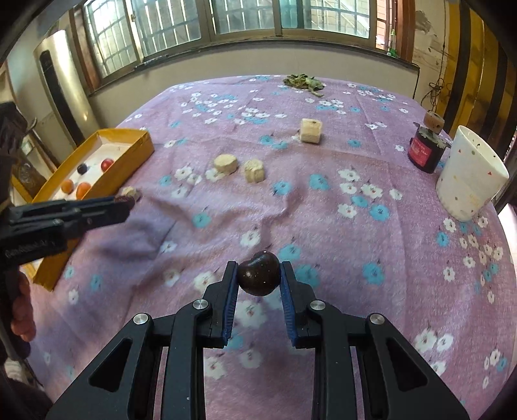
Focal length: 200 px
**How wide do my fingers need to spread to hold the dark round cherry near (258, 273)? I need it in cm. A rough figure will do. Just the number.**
3

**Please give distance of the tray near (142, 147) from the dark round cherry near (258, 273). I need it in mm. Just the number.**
293

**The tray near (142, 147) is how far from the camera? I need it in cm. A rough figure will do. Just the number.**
28

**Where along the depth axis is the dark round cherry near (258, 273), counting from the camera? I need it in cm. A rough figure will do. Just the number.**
11

